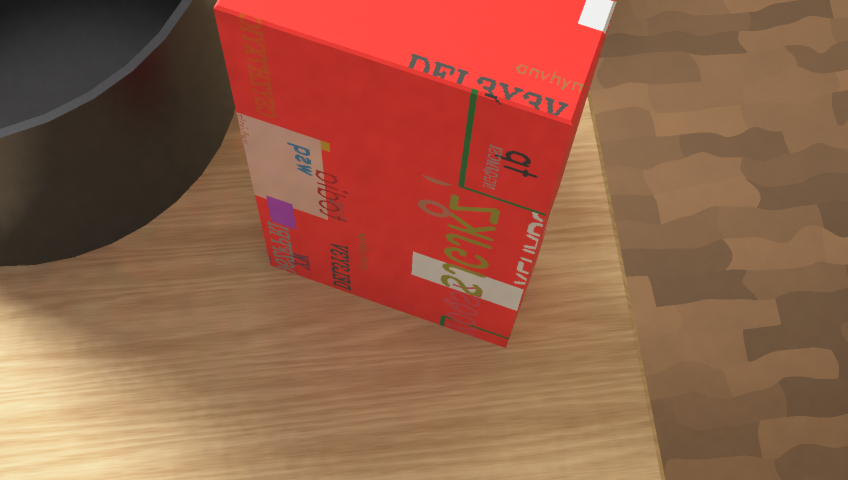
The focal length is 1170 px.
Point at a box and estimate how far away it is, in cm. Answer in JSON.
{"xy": [412, 142], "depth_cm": 31.2}
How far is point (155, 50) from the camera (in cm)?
36.3
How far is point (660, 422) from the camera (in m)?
1.31
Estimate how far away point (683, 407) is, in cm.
132.2
